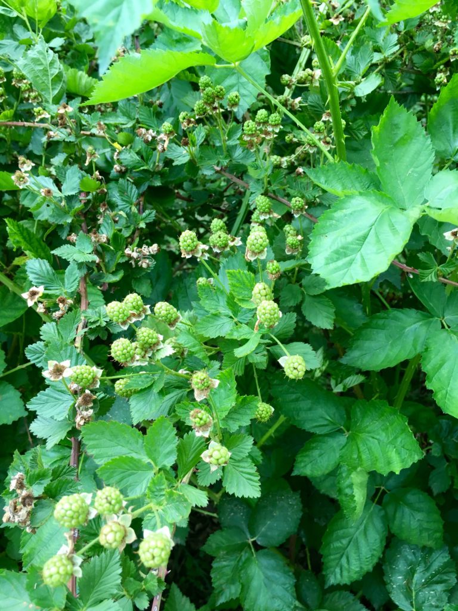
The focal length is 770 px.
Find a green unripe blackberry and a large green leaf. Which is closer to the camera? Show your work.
Green unripe blackberry: pixel (155, 550), depth ≈ 32.0 cm
Large green leaf: pixel (144, 73), depth ≈ 36.8 cm
Compare the depths: 32.0 < 36.8
Closer to the camera: green unripe blackberry
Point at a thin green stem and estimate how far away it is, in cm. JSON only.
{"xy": [286, 111], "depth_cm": 42.9}
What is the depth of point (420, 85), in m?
0.576
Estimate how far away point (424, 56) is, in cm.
54.5
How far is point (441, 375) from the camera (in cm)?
41.1
